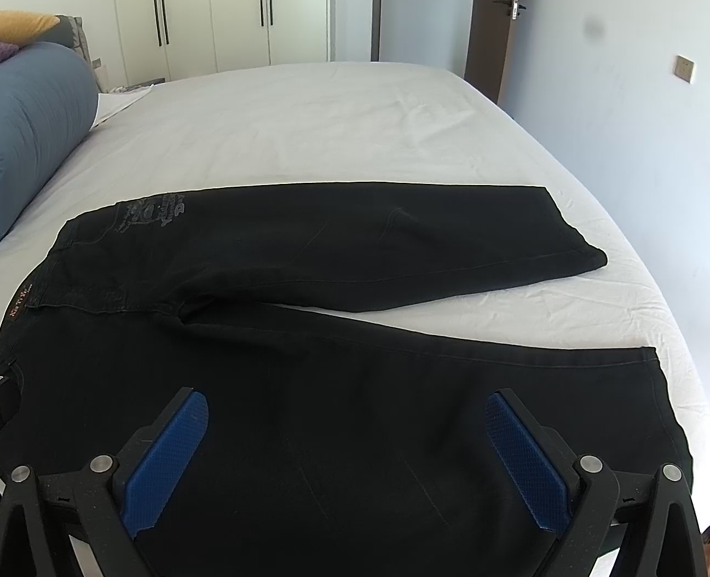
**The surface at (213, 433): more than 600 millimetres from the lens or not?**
no

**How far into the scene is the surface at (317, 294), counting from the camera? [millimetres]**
About 318 millimetres.

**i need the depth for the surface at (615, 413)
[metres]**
Around 0.233 metres.

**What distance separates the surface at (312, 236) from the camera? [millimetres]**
The surface at (312, 236) sits about 374 millimetres away.

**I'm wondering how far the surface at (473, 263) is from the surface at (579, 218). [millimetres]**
Best guess: 275 millimetres.

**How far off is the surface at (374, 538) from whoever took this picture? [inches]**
Roughly 7.2 inches.

